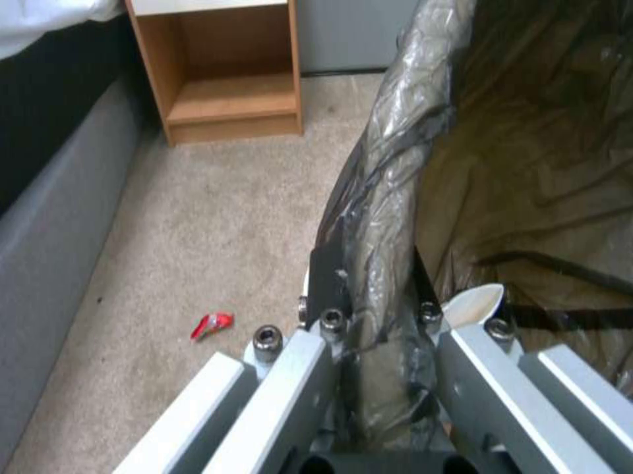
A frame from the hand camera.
Q: Give the depth of the small red scrap near x=212, y=324 relative to the camera. Answer in a sentence.
A: In this image, the depth of the small red scrap near x=212, y=324 is roughly 59.2 centimeters.
Q: Along the viewing direction, how far away is the surface at x=155, y=104? Answer in a sentence.
A: Seen from the camera, the surface at x=155, y=104 lies at a depth of 107.2 centimeters.
Q: What's the range from the camera to the surface at x=362, y=79? Answer in a sentence.
A: The distance between the lens and the surface at x=362, y=79 is 116.4 centimeters.
Q: What's the spatial distance between the surface at x=258, y=226 and the small red scrap near x=212, y=324? Answer in a sentence.
A: distance from the surface at x=258, y=226 to the small red scrap near x=212, y=324 is roughly 21.5 centimeters
Q: closer to camera: the surface at x=239, y=344 or the surface at x=159, y=39? Answer in a sentence.
A: Looking at the surface at x=239, y=344 and the surface at x=159, y=39, what sits nearer the lens is the surface at x=239, y=344.
Q: Distance of the surface at x=258, y=226 from the lens? Answer in a sentence.
A: From where the picture was taken, the surface at x=258, y=226 is about 74.6 centimeters away.
